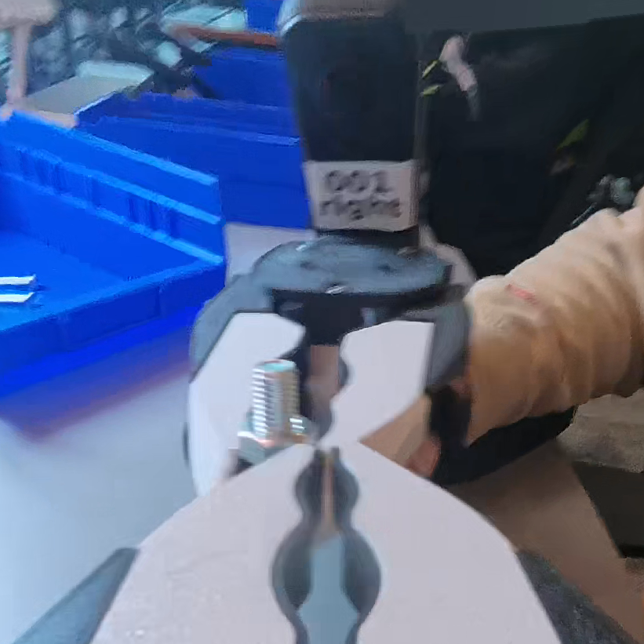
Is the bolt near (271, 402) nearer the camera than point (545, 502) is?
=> Yes
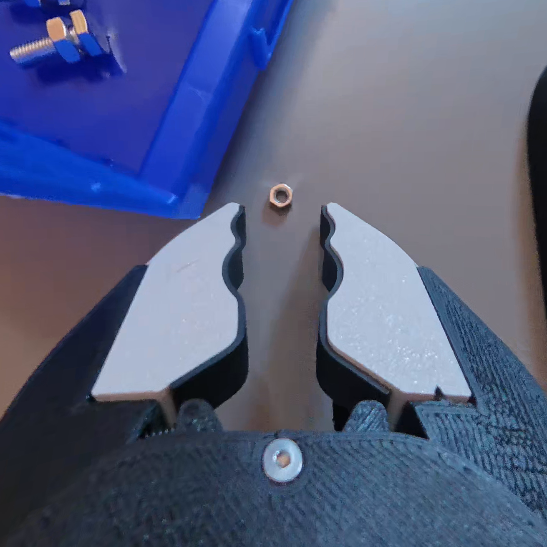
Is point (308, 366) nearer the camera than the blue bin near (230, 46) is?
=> No
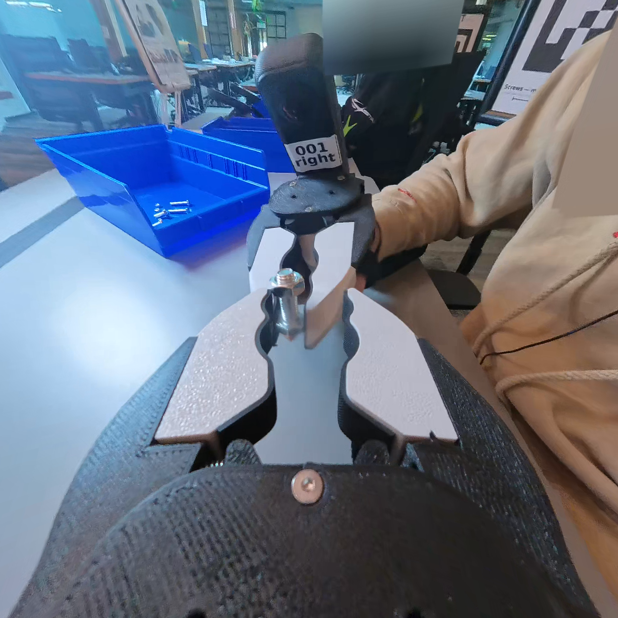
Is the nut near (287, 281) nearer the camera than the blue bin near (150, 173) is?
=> Yes
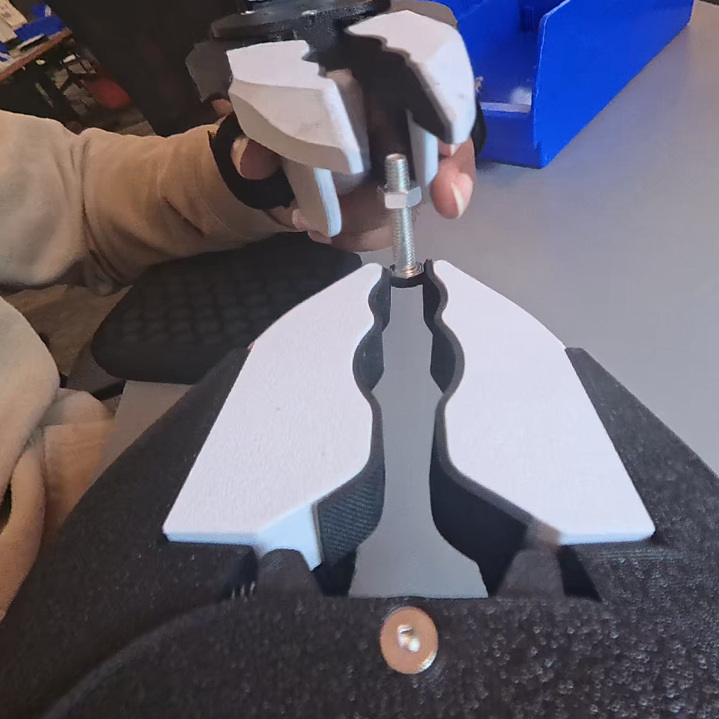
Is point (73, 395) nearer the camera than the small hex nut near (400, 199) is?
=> No
